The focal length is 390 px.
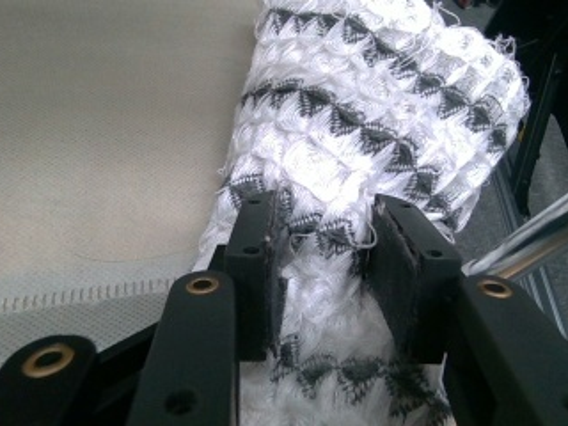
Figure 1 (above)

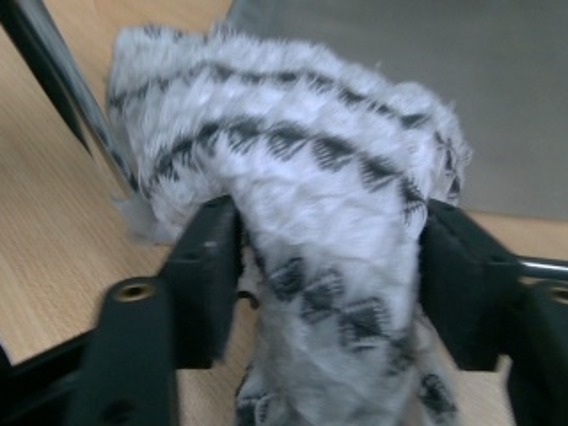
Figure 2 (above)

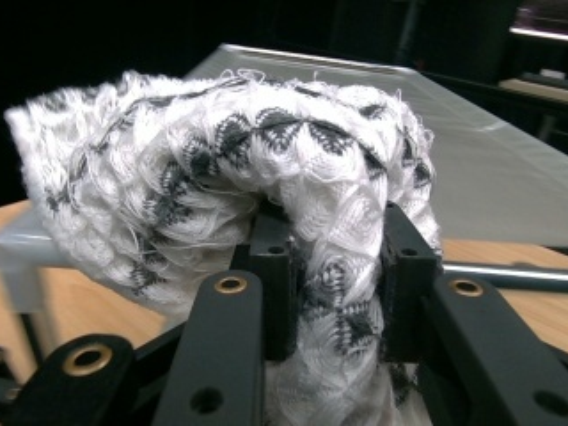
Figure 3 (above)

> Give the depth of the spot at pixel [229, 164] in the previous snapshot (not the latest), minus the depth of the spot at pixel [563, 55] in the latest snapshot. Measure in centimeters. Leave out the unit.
-126.8
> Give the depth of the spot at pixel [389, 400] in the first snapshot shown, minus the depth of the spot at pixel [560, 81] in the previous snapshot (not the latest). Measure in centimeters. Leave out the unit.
-12.9
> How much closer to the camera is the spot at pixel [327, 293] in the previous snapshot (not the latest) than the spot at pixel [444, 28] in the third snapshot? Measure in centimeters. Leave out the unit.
160.3
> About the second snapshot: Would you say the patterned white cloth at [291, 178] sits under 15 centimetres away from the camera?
Yes
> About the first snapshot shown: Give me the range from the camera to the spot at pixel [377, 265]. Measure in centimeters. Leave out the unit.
9.0
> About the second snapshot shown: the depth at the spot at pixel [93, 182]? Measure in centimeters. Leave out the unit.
16.9
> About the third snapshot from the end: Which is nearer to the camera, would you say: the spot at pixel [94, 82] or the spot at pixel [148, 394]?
spot at pixel [148, 394]
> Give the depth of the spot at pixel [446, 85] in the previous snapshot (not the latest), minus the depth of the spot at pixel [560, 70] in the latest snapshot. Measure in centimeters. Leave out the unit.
-117.3
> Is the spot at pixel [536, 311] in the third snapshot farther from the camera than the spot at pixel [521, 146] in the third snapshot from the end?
No
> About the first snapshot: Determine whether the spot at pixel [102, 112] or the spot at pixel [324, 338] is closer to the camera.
spot at pixel [324, 338]
